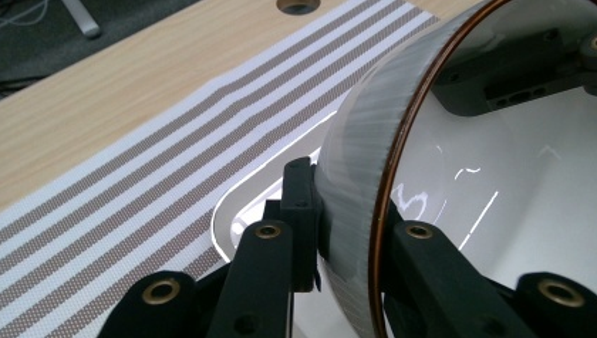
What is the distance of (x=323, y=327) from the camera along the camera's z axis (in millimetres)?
180

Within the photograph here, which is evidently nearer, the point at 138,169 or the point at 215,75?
the point at 138,169

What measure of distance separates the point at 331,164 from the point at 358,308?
0.036m

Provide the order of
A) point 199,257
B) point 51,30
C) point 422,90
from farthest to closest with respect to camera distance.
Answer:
1. point 51,30
2. point 199,257
3. point 422,90

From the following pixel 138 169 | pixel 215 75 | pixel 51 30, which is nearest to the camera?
pixel 138 169

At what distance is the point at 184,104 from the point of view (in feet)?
0.903

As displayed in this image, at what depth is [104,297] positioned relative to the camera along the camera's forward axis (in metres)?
0.194

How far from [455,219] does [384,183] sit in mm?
106

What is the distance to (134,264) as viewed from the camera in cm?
20.4

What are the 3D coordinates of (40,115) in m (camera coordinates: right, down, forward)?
(-0.234, -0.048, 0.277)

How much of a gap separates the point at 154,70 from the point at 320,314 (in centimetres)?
26.8

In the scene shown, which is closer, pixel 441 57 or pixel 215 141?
pixel 441 57

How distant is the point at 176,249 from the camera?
20.8cm

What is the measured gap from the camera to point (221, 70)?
297mm

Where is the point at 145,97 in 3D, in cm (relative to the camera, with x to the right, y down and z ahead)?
(-14.0, -6.6, 28.2)

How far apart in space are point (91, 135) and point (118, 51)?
10.9 centimetres

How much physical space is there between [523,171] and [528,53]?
0.082 meters

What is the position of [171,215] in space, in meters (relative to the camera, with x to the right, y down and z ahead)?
(-0.091, 0.033, 0.221)

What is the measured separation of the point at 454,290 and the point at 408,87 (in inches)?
1.60

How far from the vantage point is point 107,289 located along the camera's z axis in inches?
7.74

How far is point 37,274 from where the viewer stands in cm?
20.3

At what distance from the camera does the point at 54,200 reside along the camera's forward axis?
231 millimetres
